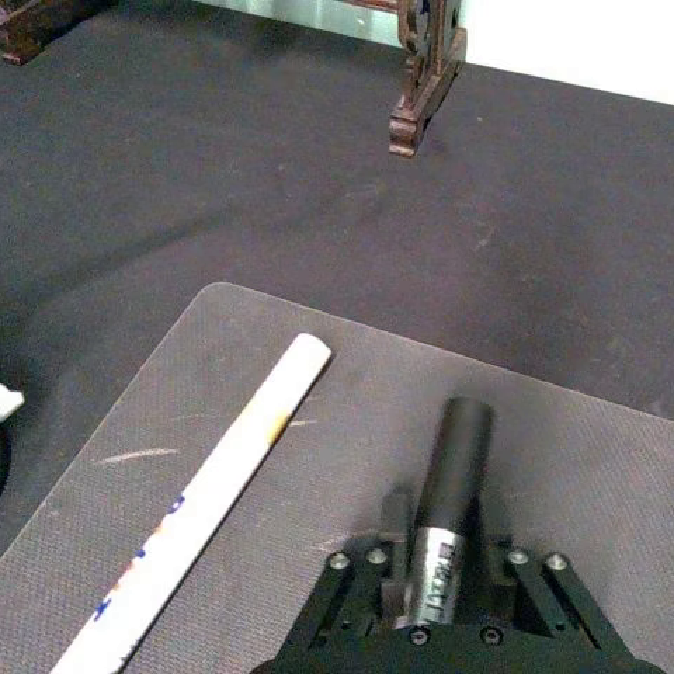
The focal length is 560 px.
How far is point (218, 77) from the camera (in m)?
0.33
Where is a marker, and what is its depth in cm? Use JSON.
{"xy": [107, 639], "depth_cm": 15.4}
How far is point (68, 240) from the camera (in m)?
0.25
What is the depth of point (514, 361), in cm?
22.1
